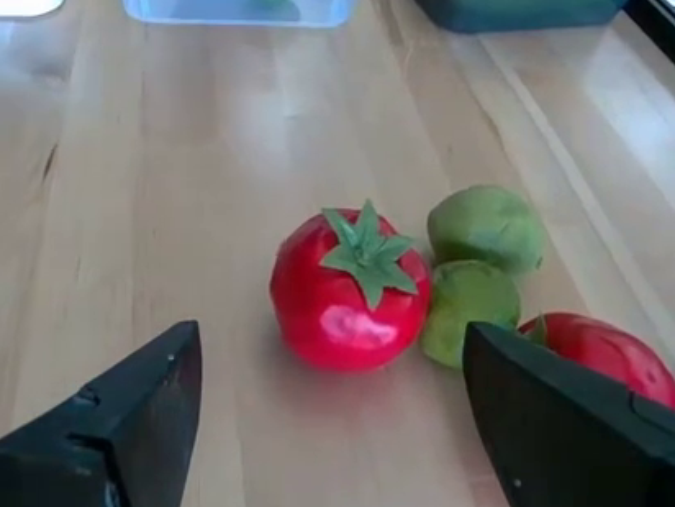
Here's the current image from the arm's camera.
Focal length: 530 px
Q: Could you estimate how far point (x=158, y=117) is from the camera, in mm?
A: 334 millimeters
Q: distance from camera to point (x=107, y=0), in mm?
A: 407 millimeters
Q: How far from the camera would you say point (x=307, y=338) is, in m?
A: 0.214 meters
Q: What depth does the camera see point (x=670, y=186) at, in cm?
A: 37.3 centimeters
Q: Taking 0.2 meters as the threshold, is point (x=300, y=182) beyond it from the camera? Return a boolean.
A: true
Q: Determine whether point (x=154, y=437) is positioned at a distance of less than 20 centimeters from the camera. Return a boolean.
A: true
